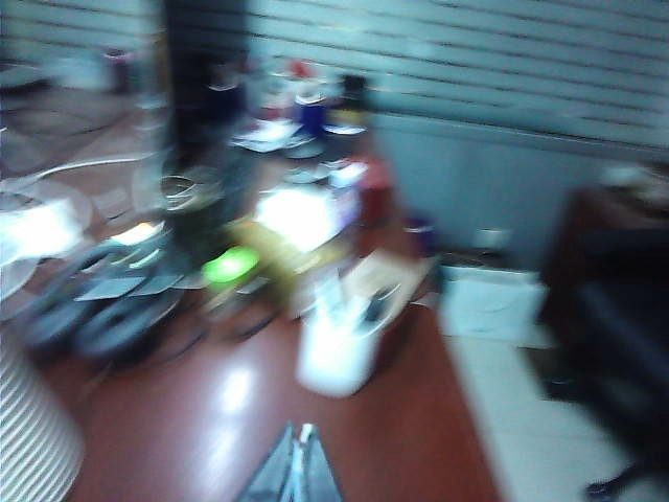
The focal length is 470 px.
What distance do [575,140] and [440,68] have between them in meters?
0.557

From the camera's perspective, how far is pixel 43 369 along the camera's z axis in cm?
57.6

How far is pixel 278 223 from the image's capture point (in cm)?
77.1

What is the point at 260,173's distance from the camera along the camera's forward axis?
45.76 inches

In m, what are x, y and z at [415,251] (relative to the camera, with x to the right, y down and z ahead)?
(0.144, -0.001, 0.947)

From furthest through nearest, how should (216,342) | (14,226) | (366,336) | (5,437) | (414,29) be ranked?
(414,29)
(14,226)
(216,342)
(366,336)
(5,437)

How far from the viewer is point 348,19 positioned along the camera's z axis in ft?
5.060

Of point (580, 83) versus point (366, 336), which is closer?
point (366, 336)

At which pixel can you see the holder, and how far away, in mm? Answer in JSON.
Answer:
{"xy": [337, 355], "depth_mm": 572}

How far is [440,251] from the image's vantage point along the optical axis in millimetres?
1910

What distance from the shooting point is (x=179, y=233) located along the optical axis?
2.367ft

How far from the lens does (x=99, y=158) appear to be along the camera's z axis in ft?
3.706

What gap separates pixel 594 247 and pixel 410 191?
26.74 inches

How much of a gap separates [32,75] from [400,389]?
1593 millimetres

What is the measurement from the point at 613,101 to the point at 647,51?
18.1 centimetres

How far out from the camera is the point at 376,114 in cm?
164.9

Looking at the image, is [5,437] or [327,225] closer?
[5,437]

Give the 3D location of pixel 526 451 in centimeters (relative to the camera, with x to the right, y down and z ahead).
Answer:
(56.4, 61.4, 147.2)
